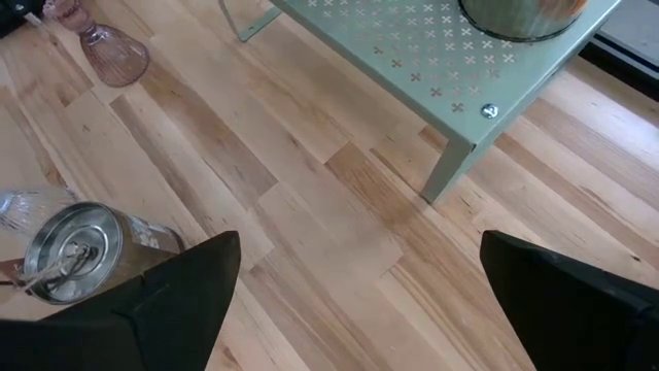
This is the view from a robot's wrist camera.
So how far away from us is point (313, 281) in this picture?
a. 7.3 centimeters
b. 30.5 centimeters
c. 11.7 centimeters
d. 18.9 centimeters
b. 30.5 centimeters
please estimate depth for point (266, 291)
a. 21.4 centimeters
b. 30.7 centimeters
b. 30.7 centimeters
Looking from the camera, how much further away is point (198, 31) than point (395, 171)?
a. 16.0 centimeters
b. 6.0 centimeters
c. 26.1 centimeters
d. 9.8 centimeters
d. 9.8 centimeters
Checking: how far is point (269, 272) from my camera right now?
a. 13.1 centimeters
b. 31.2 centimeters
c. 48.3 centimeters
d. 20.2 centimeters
b. 31.2 centimeters
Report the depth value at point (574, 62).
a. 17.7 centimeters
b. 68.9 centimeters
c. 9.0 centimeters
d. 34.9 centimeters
d. 34.9 centimeters
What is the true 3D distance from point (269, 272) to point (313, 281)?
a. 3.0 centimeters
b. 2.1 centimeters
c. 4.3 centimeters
c. 4.3 centimeters
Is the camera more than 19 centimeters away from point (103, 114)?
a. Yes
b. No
a. Yes
